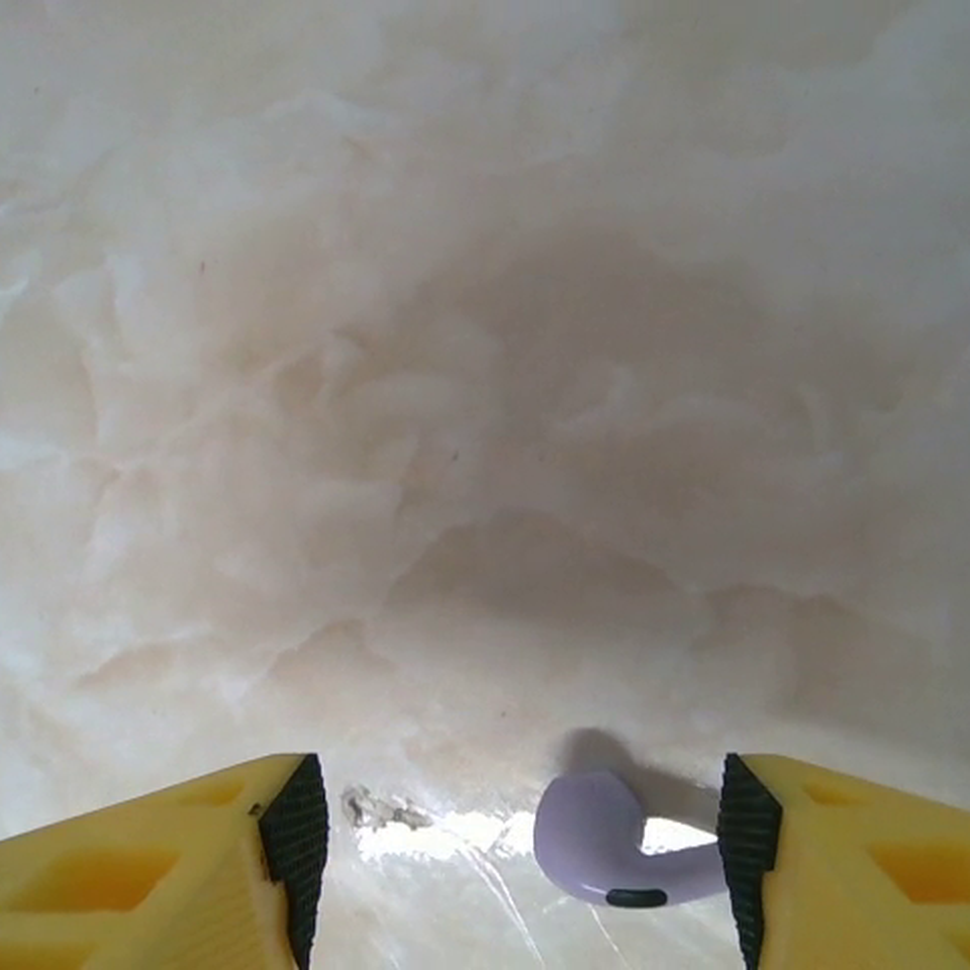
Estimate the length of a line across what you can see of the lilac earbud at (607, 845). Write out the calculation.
Physical size ≈ 2.3 cm
Edge pixels: (541, 800), (690, 901)
Size in pixels = √((690 - 541)² + (901 - 800)²) = 180 px
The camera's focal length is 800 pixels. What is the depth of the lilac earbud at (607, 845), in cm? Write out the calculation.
Distance from the camera = focal length × physical size / size in pixels = 800 × 2.3 / 180 = 10.2 cm
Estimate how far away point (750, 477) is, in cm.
10.2
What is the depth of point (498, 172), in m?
0.106
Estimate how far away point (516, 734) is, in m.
0.117
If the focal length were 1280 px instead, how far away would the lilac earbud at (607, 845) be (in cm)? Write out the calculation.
Distance from the camera = focal length × physical size / size in pixels = 1280 × 2.3 / 180 = 16.4 cm
